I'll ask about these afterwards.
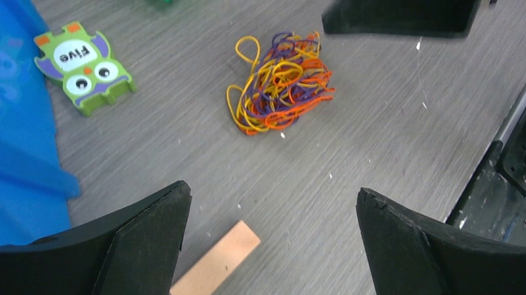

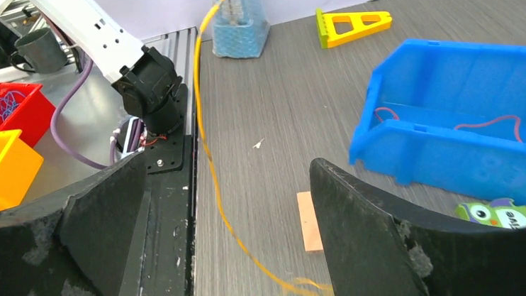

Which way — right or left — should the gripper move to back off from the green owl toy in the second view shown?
left

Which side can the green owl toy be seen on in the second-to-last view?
left

